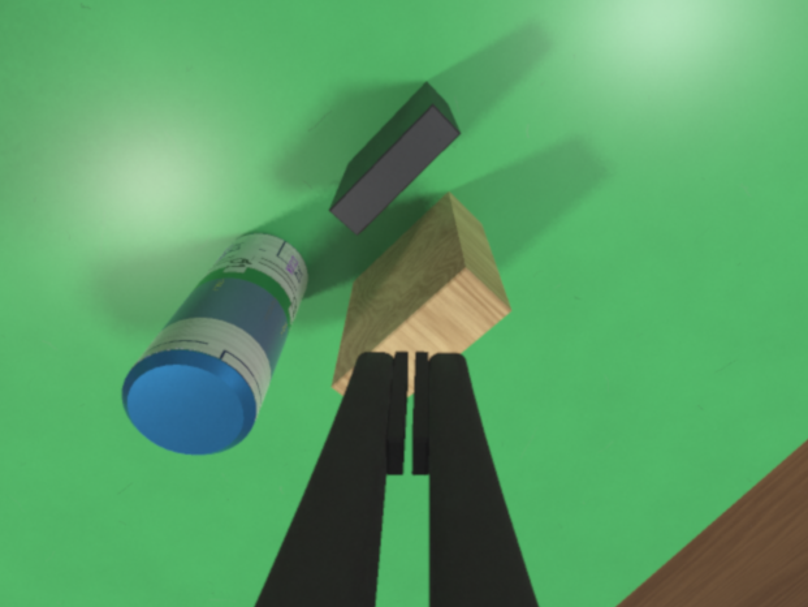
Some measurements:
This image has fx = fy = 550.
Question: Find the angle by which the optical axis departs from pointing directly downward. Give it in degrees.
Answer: Approx. 28°.

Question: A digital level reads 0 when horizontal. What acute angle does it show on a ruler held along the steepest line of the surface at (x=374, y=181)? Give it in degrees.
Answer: Approx. 0°.

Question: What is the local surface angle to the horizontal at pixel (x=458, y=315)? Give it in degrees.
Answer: Approx. 0°.

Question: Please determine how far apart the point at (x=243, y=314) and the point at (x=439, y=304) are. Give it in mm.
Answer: Approx. 89 millimetres.

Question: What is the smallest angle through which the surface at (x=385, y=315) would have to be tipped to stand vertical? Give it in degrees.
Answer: Approx. 0°.

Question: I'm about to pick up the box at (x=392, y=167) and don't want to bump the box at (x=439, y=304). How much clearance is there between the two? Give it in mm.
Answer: Approx. 36 millimetres.

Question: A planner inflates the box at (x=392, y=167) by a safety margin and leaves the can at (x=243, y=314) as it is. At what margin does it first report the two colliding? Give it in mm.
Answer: Approx. 60 millimetres.

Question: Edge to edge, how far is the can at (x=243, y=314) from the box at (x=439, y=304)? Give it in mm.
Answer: Approx. 28 millimetres.

